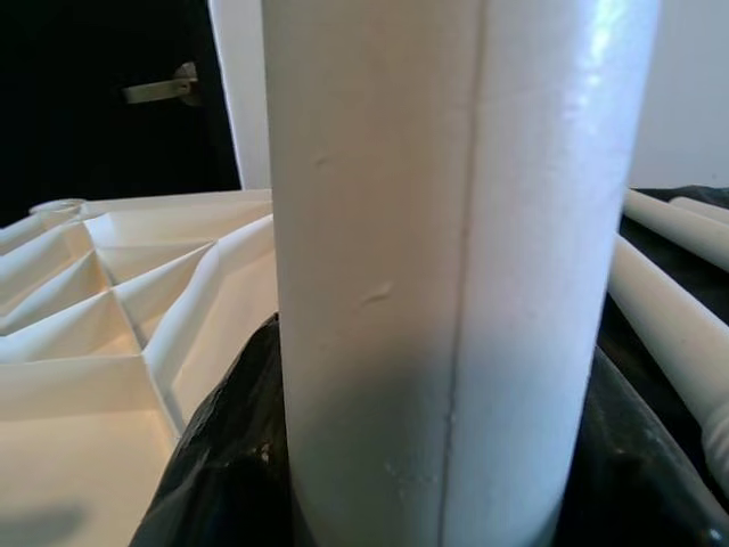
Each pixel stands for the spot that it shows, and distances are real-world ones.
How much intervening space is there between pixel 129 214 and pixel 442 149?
458 millimetres

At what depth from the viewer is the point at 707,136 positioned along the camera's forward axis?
0.576 meters

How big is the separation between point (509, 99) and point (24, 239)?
1.533ft

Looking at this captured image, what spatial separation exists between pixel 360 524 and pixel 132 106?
2.695 ft

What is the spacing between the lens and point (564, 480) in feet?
0.196

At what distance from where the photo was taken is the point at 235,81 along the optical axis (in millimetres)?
607

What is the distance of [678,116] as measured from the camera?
570 millimetres

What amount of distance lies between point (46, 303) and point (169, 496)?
0.290 meters

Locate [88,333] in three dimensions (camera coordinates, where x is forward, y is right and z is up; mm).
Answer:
(278, -171, -40)

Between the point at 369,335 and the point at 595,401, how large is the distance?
0.109 ft

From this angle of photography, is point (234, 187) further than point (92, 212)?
Yes

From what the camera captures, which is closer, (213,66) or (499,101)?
(499,101)

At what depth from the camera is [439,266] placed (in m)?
0.053

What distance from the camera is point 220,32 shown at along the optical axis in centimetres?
58.5

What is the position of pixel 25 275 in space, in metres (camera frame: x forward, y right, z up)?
(0.350, -0.265, -0.006)

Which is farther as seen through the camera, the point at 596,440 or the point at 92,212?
the point at 92,212

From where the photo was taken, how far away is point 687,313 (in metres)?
0.212

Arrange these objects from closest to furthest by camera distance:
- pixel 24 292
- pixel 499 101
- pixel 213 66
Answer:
pixel 499 101
pixel 24 292
pixel 213 66

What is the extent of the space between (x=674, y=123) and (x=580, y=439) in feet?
2.190

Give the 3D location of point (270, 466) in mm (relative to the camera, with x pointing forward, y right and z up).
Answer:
(57, -12, -25)

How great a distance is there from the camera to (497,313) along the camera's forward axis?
5.3cm

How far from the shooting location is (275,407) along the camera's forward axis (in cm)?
6.2

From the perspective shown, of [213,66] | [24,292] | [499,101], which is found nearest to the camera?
[499,101]
